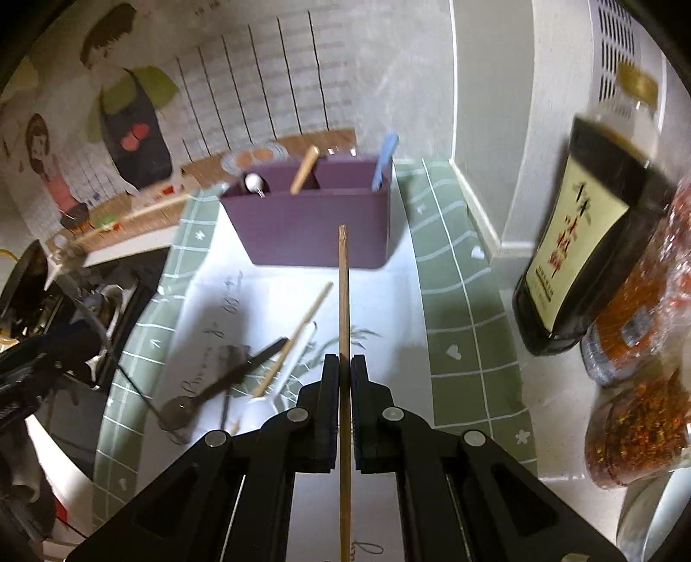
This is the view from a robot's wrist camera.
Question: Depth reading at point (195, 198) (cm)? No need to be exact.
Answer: 39 centimeters

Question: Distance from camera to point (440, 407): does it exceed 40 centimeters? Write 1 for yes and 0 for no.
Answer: 0

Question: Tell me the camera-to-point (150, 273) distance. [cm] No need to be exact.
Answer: 37 centimeters

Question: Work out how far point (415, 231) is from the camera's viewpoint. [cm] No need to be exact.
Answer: 33 centimeters

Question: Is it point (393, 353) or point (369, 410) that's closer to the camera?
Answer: point (369, 410)

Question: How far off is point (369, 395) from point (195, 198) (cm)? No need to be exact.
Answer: 46 centimeters

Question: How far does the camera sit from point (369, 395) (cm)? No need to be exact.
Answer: 8 centimeters

